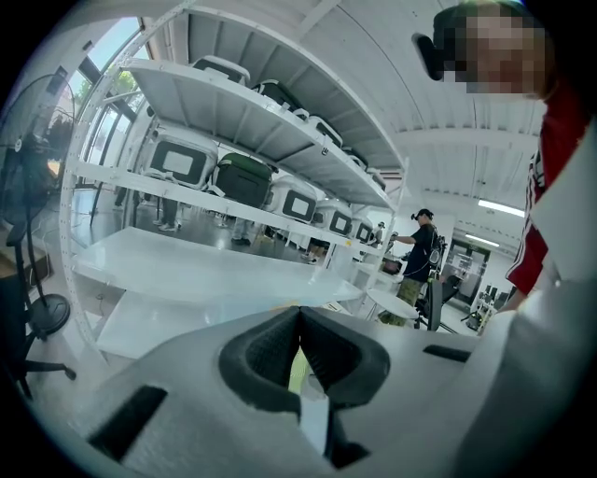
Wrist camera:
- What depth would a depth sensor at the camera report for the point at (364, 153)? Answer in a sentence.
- It's roughly 117.9 centimetres from the lens.
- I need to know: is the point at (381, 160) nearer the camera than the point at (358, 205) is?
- yep
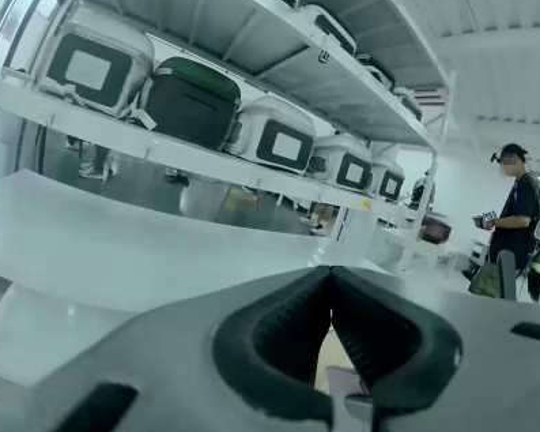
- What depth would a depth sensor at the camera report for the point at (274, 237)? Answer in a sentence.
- It's roughly 125.9 centimetres from the lens.
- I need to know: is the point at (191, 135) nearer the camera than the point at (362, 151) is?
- yep
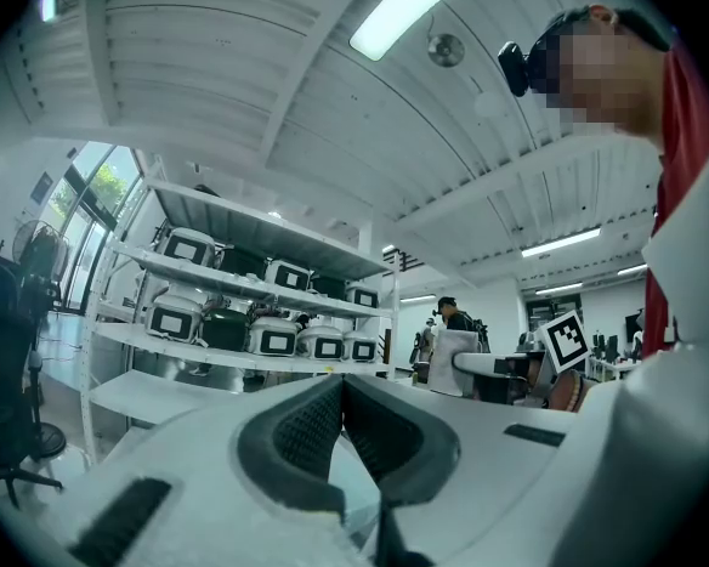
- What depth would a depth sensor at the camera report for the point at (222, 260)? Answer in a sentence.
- It's roughly 91.2 centimetres from the lens.
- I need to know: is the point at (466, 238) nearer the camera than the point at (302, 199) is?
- nope
